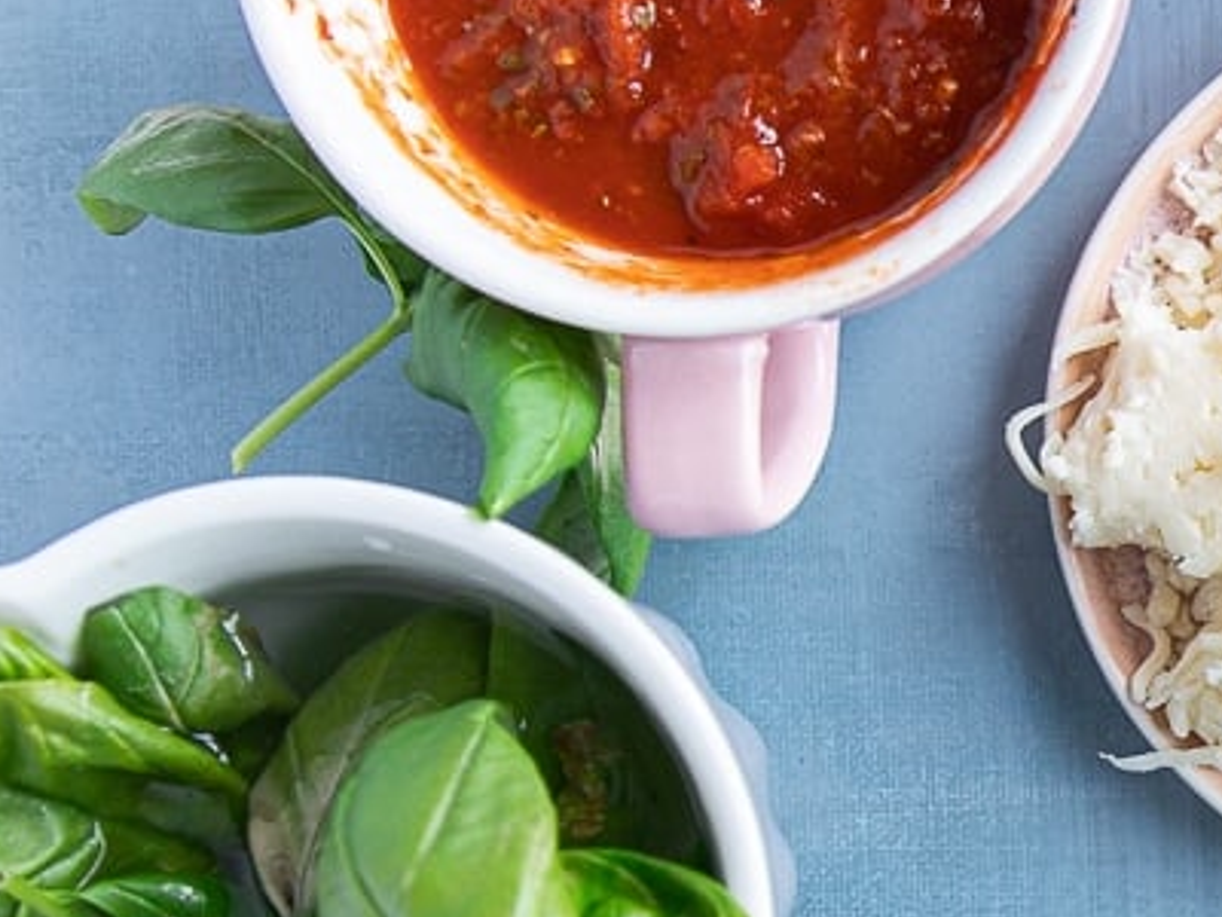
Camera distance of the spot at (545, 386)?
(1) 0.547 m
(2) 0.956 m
(1)
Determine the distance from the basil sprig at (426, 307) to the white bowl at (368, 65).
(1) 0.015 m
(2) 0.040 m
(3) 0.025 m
(2)
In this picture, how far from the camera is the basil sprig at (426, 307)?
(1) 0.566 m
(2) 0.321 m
(1)
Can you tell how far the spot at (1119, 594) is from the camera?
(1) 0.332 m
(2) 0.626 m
(2)
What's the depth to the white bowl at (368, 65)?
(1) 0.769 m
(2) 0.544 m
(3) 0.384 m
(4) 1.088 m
(2)
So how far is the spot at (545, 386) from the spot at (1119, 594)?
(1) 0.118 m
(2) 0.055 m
(1)
